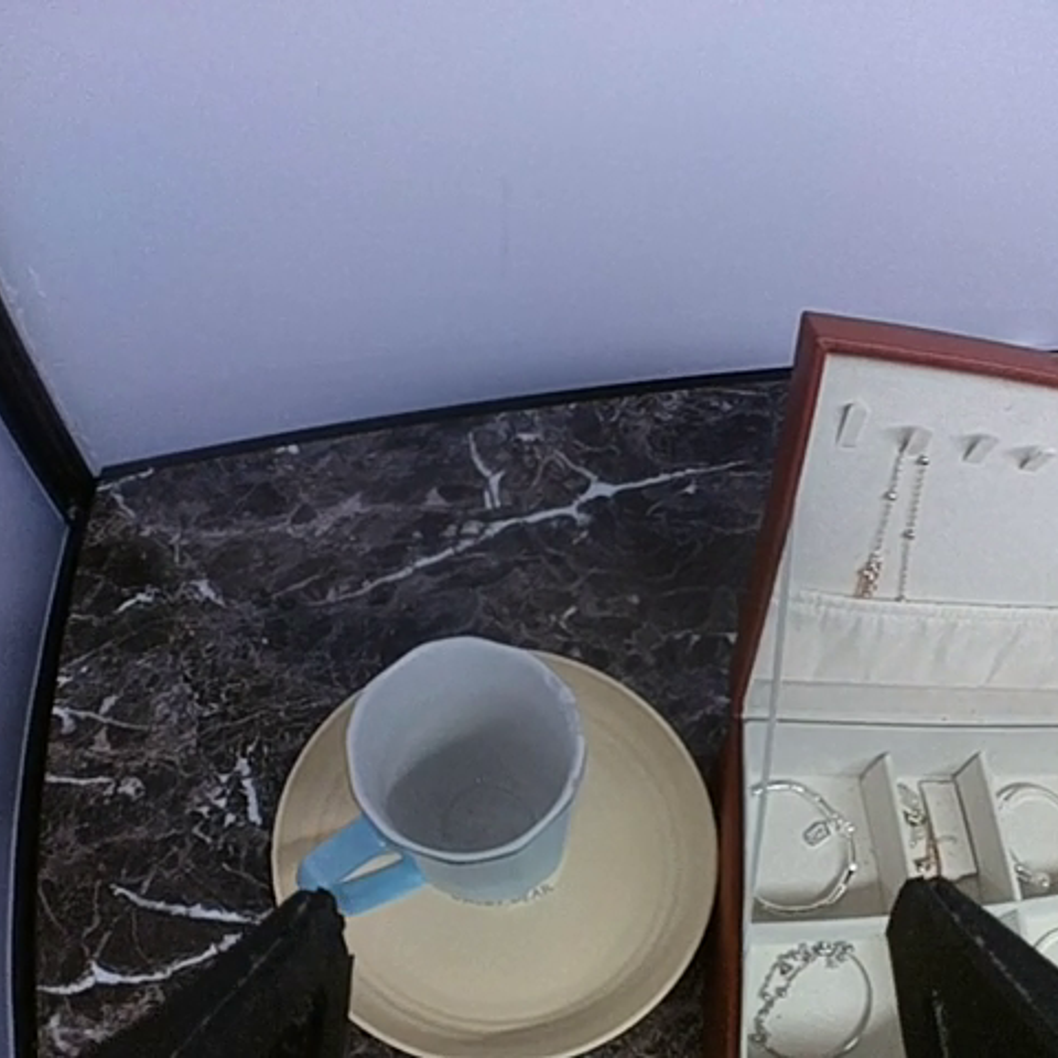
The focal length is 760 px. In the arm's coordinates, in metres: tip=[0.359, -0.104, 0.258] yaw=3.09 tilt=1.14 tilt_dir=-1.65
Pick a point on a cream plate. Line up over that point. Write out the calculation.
Cream plate: at (547, 975)
Spot straight below the gripper: (582, 1030)
Offset right in the picture ≈ -0.014 m
Offset up in the picture ≈ 0.026 m
Picture right, in the arm's axes = (cos(yaw), sin(yaw)) = (cos(3.09), sin(3.09)) = (-0.999, 0.052)
Picture up, in the arm's axes = (-sin(yaw), cos(yaw)) = (-0.052, -0.999)
Move = offset right × picture right + offset up × picture up = -0.014 × (-0.999, 0.052) + 0.026 × (-0.052, -0.999) = (0.013, -0.027) m
Goal = tip + move = (0.359, -0.104) + (0.013, -0.027) = (0.372, -0.131) m
Length of the move = √(0.013² + (-0.027)²) = 0.030 m
Lined up before the move (within 0.02 m)? 0.030 ≥ 0.02, so no
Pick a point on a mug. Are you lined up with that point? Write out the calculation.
Mug: at (463, 743)
Spot straight below the gripper: (582, 1030)
Offset right in the picture ≈ -0.051 m
Offset up in the picture ≈ 0.113 m
Picture right, in the arm's axes = (cos(yaw), sin(yaw)) = (cos(3.09), sin(3.09)) = (-0.999, 0.052)
Picture up, in the arm's axes = (-sin(yaw), cos(yaw)) = (-0.052, -0.999)
Move = offset right × picture right + offset up × picture up = -0.051 × (-0.999, 0.052) + 0.113 × (-0.052, -0.999) = (0.045, -0.116) m
Goal = tip + move = (0.359, -0.104) + (0.045, -0.116) = (0.404, -0.220) m
Length of the move = √(0.045² + (-0.116)²) = 0.124 m
Lined up (within 0.02 m)? 0.124 ≥ 0.02, so no
